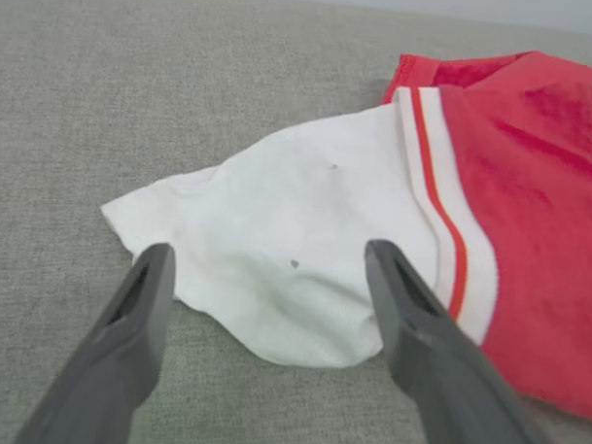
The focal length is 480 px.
Question: Work out whether the surface at x=103, y=367 or the surface at x=548, y=165 is the more distant one.
Answer: surface at x=548, y=165

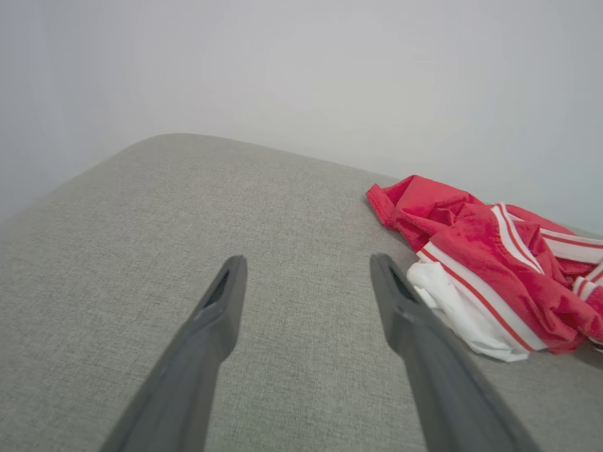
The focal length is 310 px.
Question: Work out whether the surface at x=366, y=212 or the surface at x=559, y=418 is the more distant one.
Answer: surface at x=366, y=212

